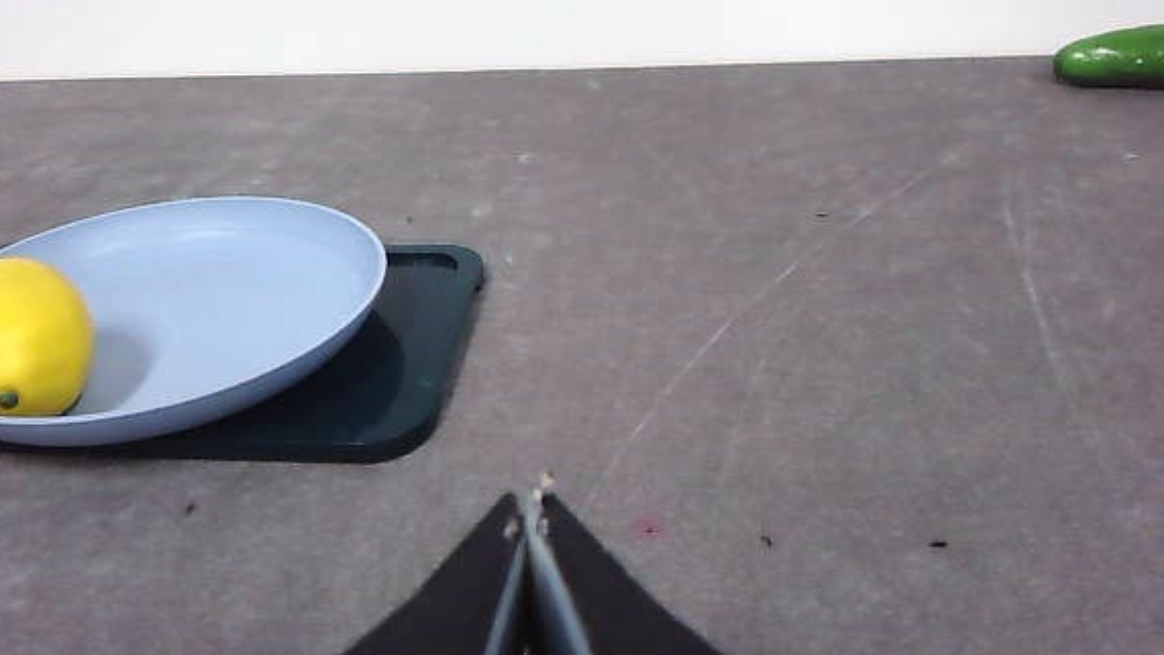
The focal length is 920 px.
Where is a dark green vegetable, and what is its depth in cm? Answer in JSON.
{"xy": [1120, 58], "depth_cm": 63.1}
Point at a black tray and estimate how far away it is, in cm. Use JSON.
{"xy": [374, 402], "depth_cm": 36.2}
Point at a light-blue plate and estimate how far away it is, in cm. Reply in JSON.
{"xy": [219, 296], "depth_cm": 43.6}
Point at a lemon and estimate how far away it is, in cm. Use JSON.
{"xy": [11, 333], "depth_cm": 32.5}
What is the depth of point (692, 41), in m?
0.743
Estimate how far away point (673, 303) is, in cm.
42.9
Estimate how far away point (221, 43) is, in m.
0.780
